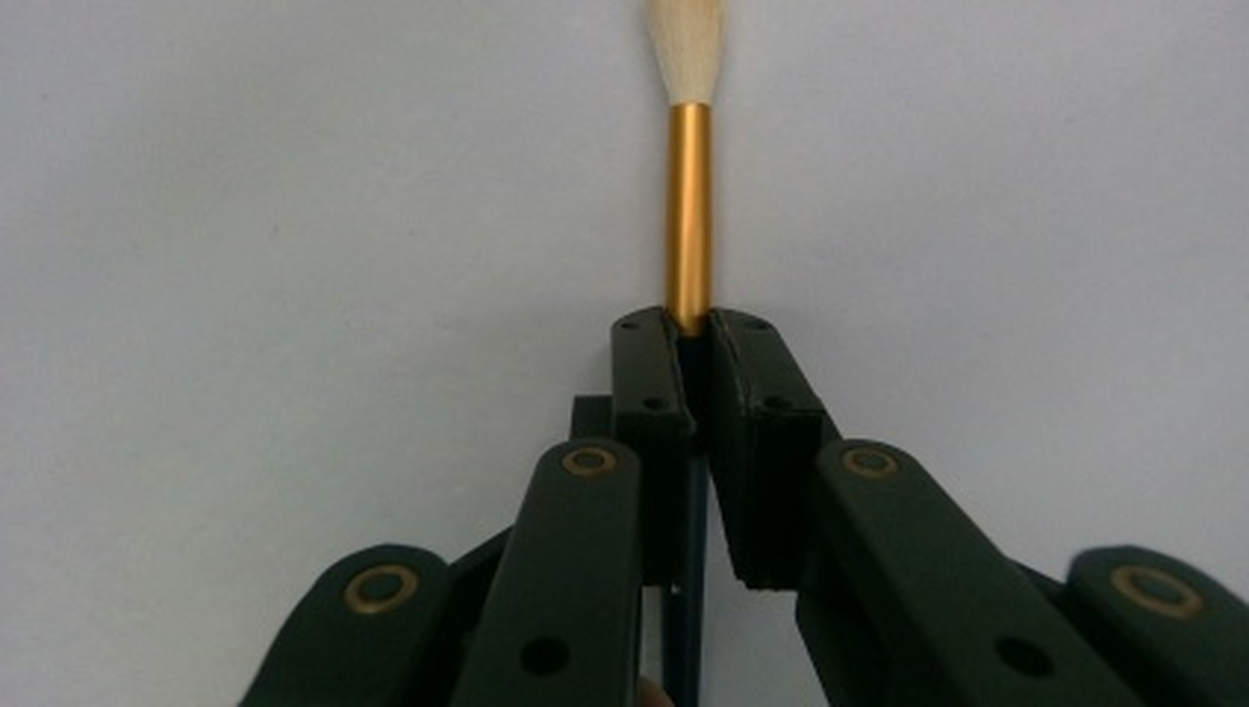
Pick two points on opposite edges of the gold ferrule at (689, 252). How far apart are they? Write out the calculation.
True span ≈ 3.6 cm
Endpoints: (689, 104), (689, 334)
Span in pixels = 334 − 104 = 230 px
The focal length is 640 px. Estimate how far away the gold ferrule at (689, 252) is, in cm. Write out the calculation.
Distance = focal length × true span ÷ span in pixels = 640 × 3.6 ÷ 230 = 10.0 cm
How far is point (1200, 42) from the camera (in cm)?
10.1
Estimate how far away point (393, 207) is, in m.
0.106
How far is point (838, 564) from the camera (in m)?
0.071
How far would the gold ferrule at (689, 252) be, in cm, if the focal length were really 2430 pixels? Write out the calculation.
Distance = focal length × true span ÷ span in pixels = 2430 × 3.6 ÷ 230 = 38.0 cm
